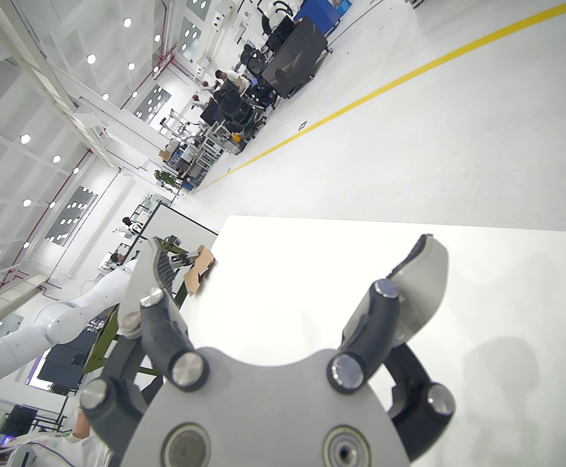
Question: Find how much deeper the surface at column 433, row 117 is than the carton located at column 201, row 266 in this image. (in centimeters) Tell me briefly.
Answer: I'd say 18.7 cm.

Question: From the camera, how far is the surface at column 327, row 116 in centimeters? Tell me briefly.
Answer: Roughly 170.2 cm from the viewpoint.

Question: From where this photo was taken, how far away is the surface at column 324, row 106 in centimeters? Tell me briefly.
Answer: It's 183.9 cm away.

Question: Distance of the surface at column 344, row 187 from the lens in centimeters? Tell me briefly.
Answer: Roughly 117.4 cm.

Question: Estimate how far from the lens the surface at column 258, row 356 is. (in centimeters) Tell me briefly.
Answer: The depth is 37.1 cm.

Question: Identify whichever of the surface at column 334, row 285 and the surface at column 350, row 350 lies farther from the camera. Tell me briefly.
Answer: I'd go with the surface at column 334, row 285.

Question: distance the surface at column 258, row 356 and the carton located at column 201, row 266
(in centimeters) Tell me briefly.
Answer: Close to 47.9 cm.

Question: Distance of the surface at column 334, row 285 relative to the surface at column 350, row 350 in centimeters? Tell me briefly.
Answer: About 27.6 cm.

